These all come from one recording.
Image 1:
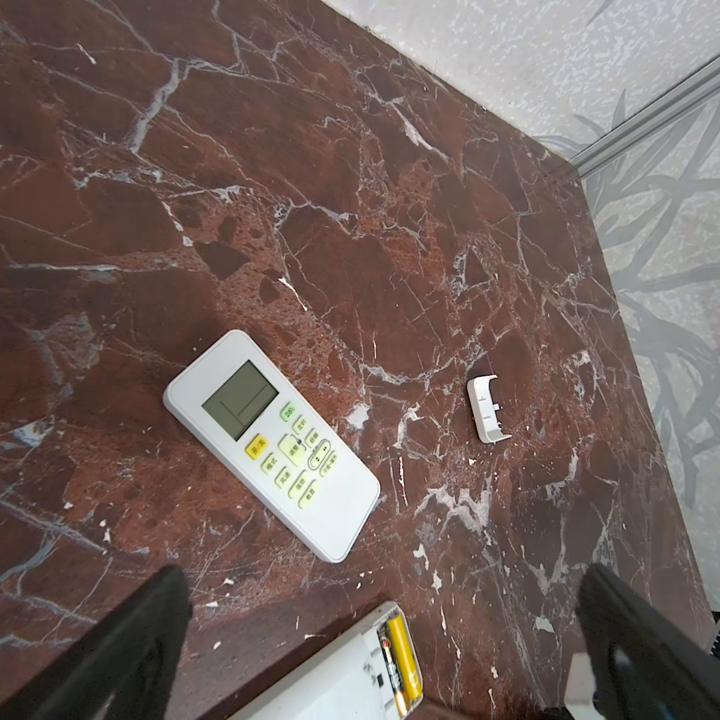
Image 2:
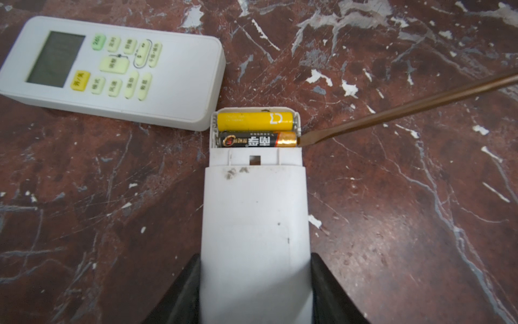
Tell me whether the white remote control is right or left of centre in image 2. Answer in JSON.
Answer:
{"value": "left"}
